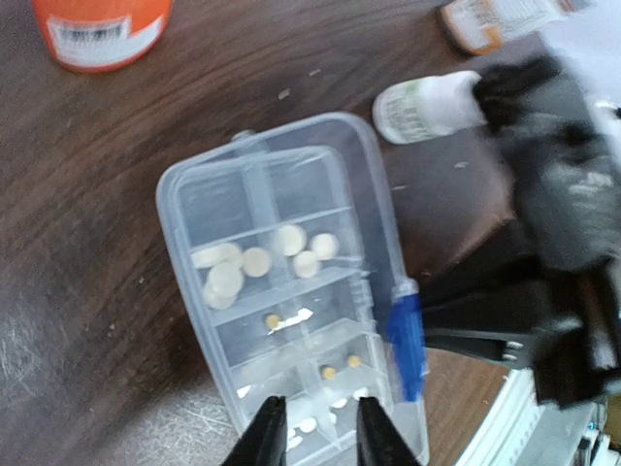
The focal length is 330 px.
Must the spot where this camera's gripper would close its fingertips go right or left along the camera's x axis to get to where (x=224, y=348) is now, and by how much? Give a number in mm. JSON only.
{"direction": "left", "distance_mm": 37}

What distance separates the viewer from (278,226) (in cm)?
12.6

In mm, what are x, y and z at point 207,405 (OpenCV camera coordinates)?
(-45, 65, 115)

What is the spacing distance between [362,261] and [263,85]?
0.090 metres

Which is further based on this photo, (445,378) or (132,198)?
(445,378)

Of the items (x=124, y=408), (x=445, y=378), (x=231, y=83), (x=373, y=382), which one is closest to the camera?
(x=124, y=408)

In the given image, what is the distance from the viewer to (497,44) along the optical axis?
183mm

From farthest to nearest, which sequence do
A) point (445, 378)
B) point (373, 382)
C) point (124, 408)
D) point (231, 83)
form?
point (445, 378) > point (373, 382) > point (231, 83) > point (124, 408)

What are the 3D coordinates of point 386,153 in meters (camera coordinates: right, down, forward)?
(0.035, -0.046, 0.163)

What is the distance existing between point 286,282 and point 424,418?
0.438ft

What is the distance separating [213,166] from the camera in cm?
11.6

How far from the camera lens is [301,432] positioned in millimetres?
130

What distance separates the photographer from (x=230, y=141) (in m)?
0.122

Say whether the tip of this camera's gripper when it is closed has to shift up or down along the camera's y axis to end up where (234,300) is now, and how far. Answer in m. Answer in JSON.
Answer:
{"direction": "up", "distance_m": 0.032}

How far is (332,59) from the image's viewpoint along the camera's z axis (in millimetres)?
147

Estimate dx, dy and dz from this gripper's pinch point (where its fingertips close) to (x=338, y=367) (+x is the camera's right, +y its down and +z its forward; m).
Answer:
(0.007, 0.002, 0.045)

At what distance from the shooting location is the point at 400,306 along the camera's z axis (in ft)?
0.431

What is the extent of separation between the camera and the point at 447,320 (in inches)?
4.69

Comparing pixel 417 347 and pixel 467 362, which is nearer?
pixel 417 347

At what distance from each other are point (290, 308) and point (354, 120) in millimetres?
94

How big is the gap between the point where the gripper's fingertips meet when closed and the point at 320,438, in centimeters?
5.7

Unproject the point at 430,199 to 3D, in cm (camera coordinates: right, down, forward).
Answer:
(6.4, -2.5, 18.0)

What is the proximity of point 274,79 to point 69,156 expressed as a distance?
0.298 feet

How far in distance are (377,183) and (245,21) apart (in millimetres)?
101

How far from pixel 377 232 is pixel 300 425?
9.7cm

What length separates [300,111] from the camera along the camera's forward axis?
0.453 ft

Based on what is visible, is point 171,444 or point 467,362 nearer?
point 171,444
